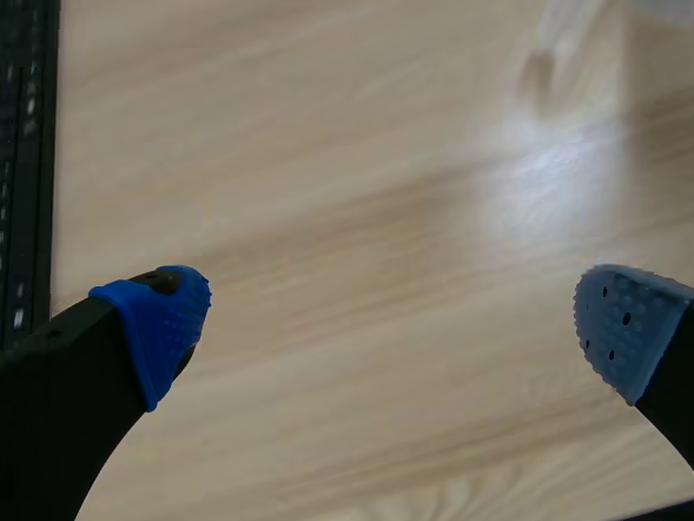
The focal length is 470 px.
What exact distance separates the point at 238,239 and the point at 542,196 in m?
0.18

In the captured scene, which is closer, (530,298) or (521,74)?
(530,298)

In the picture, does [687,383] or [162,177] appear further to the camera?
[162,177]

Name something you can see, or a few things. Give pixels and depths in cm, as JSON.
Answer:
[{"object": "keyboard", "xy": [11, 150], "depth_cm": 33.4}]

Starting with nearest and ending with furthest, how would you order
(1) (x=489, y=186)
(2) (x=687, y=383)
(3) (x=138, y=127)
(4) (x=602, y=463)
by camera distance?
(2) (x=687, y=383) < (4) (x=602, y=463) < (1) (x=489, y=186) < (3) (x=138, y=127)

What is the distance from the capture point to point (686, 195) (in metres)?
0.25

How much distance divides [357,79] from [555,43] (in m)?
0.13

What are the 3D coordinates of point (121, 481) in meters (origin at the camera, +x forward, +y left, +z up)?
(0.255, 0.125, -0.123)

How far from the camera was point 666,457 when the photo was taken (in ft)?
0.70

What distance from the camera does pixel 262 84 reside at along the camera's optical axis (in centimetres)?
33.1

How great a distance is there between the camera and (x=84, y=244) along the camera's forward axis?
312 mm

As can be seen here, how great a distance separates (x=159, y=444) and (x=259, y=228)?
0.14m

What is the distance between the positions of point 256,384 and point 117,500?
9.8 centimetres

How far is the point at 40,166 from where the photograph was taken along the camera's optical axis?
12.99 inches

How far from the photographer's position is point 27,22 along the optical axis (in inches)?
15.00

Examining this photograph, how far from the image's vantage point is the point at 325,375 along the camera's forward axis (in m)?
0.26

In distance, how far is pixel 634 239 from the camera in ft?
0.82

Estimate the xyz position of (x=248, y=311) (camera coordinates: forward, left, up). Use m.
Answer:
(0.276, 0.059, -0.030)
